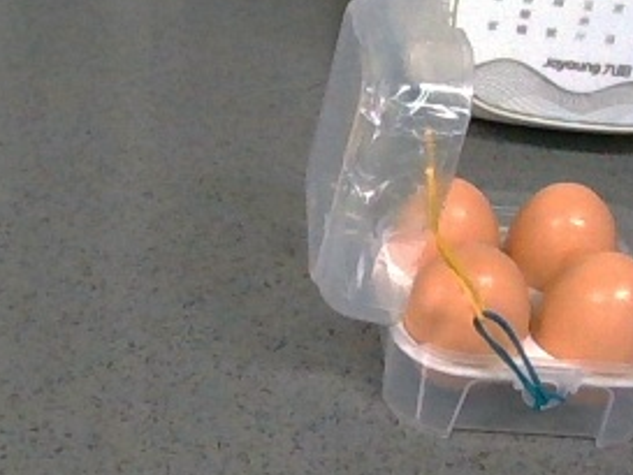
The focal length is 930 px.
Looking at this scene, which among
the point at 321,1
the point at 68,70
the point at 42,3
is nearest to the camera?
the point at 68,70

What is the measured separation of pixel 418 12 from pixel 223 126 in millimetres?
253

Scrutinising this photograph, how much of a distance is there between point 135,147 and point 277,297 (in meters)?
0.157

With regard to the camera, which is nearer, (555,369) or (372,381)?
(555,369)

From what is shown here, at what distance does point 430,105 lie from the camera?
27.4cm

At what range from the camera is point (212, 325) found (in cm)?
37.5

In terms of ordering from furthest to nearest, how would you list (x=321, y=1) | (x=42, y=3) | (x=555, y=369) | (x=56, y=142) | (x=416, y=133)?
1. (x=321, y=1)
2. (x=42, y=3)
3. (x=56, y=142)
4. (x=555, y=369)
5. (x=416, y=133)

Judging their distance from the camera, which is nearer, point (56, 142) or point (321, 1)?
point (56, 142)

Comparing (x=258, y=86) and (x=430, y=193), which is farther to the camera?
(x=258, y=86)

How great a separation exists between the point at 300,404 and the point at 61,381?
0.292ft

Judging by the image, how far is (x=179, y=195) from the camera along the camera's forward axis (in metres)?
0.462

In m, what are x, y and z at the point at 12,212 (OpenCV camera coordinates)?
(-0.146, -0.012, 0.433)

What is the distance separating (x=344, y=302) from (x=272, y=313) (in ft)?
0.249

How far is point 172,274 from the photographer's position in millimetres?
403

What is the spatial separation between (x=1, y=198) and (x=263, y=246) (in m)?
0.134

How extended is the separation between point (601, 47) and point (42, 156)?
304 millimetres

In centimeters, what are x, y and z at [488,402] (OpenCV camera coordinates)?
(5.8, 5.7, 32.7)

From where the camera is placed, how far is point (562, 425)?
1.101 ft

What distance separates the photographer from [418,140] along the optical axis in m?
0.279

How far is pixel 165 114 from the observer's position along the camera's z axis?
546 millimetres

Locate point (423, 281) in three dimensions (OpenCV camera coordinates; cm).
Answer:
(3.6, 1.5, 32.2)

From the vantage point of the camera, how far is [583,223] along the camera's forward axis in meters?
0.362

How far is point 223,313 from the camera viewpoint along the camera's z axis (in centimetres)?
38.2
